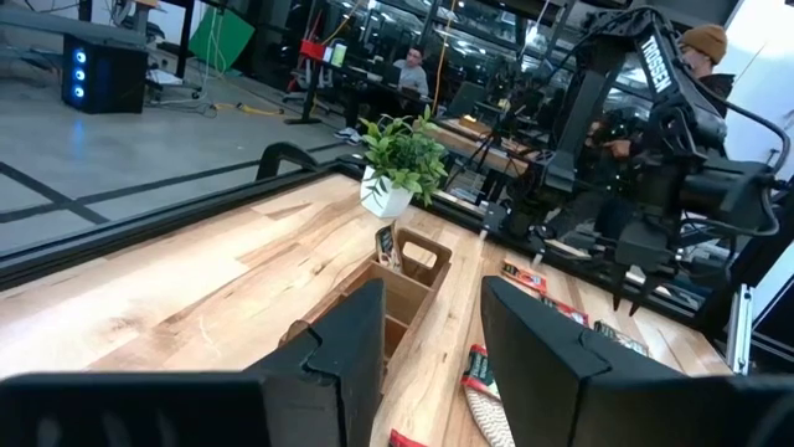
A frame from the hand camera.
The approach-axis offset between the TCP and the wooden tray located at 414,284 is 25.9 centimetres.
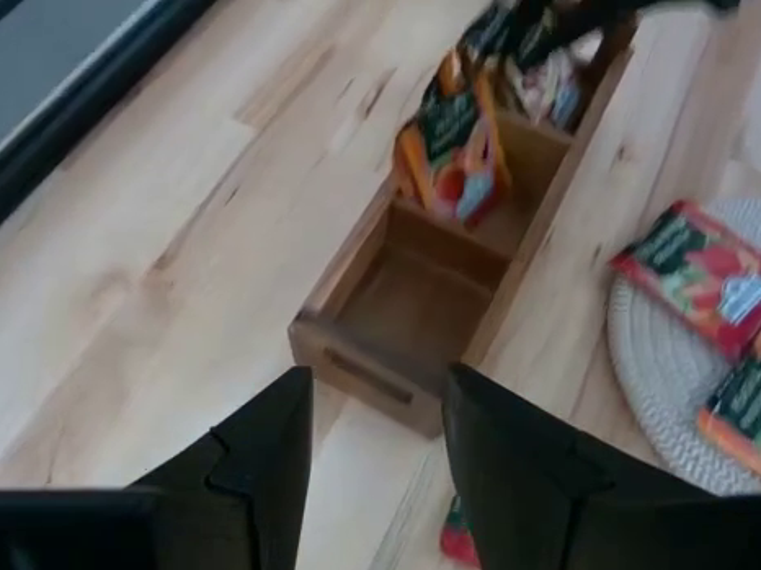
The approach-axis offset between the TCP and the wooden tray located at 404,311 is 16.0 centimetres.
